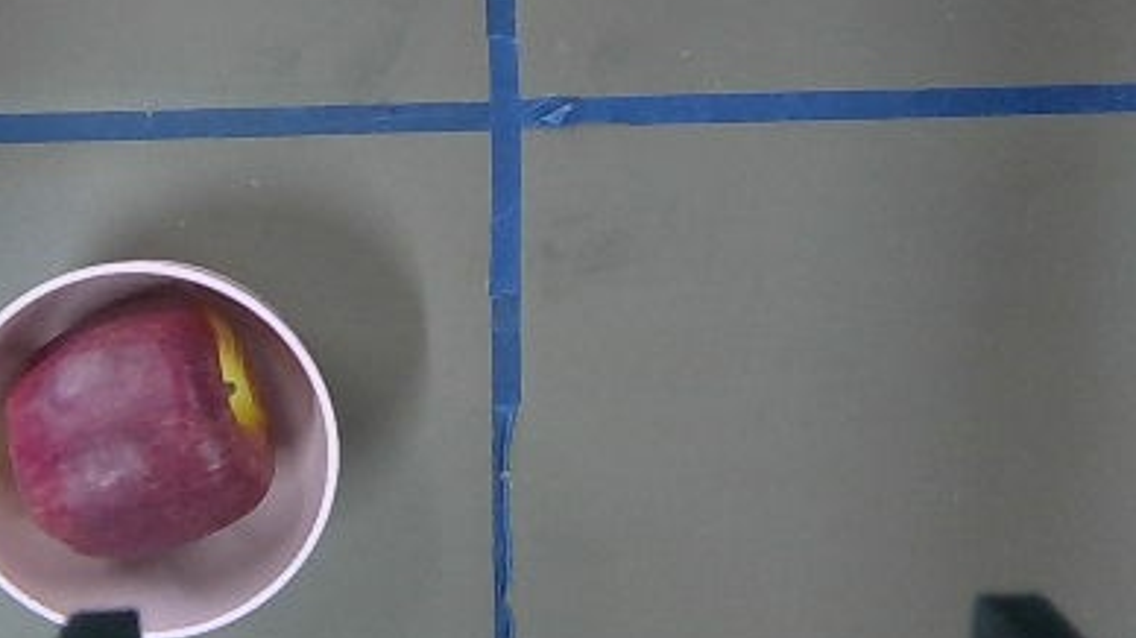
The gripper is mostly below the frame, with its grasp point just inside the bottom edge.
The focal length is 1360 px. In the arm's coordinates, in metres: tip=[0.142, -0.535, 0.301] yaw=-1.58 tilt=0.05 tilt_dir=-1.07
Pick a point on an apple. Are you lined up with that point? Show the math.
Apple: pixel (139, 446)
Where the gripper would land: (455, 245)
Offset right in the image ≈ -0.097 m
Offset up in the image ≈ -0.047 m
Image right, in the arm's axes = (cos(yaw), sin(yaw)) = (cos(-1.58), sin(-1.58)) = (-0.009, -1.000)
Image up, in the arm's axes = (-sin(yaw), cos(yaw)) = (1.000, -0.009)
Move = offset right × image right + offset up × image up = -0.097 × (-0.009, -1.000) + (-0.047) × (1.000, -0.009) = (-0.046, 0.097) m
New position = tip + move = (0.142, -0.535) + (-0.046, 0.097) = (0.096, -0.438) m
Length of the move = √((-0.046)² + 0.097²) = 0.107 m
Lined up (within 0.02 m)? 0.107 ≥ 0.02, so no
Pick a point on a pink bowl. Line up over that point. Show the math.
Pink bowl: pixel (212, 580)
Where the gripper would land: (455, 245)
Offset right in the image ≈ -0.081 m
Offset up in the image ≈ -0.101 m
Image right, in the arm's axes = (cos(yaw), sin(yaw)) = (cos(-1.58), sin(-1.58)) = (-0.009, -1.000)
Image up, in the arm's axes = (-sin(yaw), cos(yaw)) = (1.000, -0.009)
Move = offset right × image right + offset up × image up = -0.081 × (-0.009, -1.000) + (-0.101) × (1.000, -0.009) = (-0.100, 0.082) m
New position = tip + move = (0.142, -0.535) + (-0.100, 0.082) = (0.042, -0.453) m
Length of the move = √((-0.100)² + 0.082²) = 0.129 m
Lined up before moving (within 0.02 m)? 0.129 ≥ 0.02, so no
